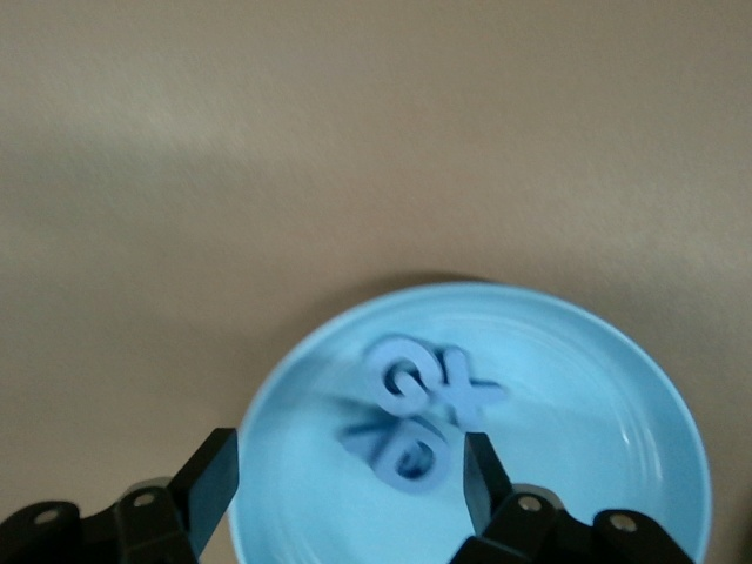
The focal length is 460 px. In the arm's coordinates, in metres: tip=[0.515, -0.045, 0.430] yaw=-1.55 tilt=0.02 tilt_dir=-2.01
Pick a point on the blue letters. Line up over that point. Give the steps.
Blue letters: pixel (417, 411)
Spot straight below the gripper: (355, 411)
Gap right in the picture ≈ 0.028 m
Gap up in the picture ≈ 0.001 m
Picture right, in the arm's axes = (cos(yaw), sin(yaw)) = (cos(-1.55), sin(-1.55)) = (0.021, -1.000)
Picture up, in the arm's axes = (-sin(yaw), cos(yaw)) = (1.000, 0.021)
Move = gap right × picture right + gap up × picture up = 0.028 × (0.021, -1.000) + 0.001 × (1.000, 0.021) = (0.002, -0.028) m
Goal = tip + move = (0.515, -0.045) + (0.002, -0.028) = (0.517, -0.073) m
Distance to move = √(0.002² + (-0.028)²) = 0.028 m
Lined up to begin with (within 0.02 m)? 0.028 ≥ 0.02, so no
